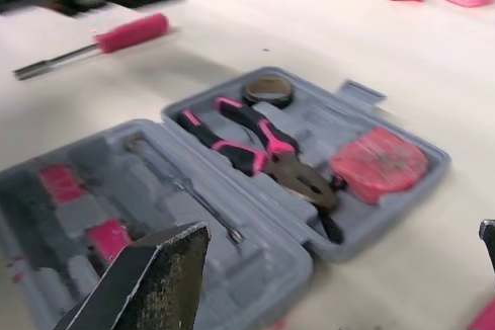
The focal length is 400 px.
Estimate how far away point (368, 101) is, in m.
0.316
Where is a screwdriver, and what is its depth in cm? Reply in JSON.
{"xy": [146, 28], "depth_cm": 45.3}
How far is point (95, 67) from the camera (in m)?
0.406
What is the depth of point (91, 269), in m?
0.203
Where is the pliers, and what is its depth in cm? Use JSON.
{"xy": [278, 162], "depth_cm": 26.5}
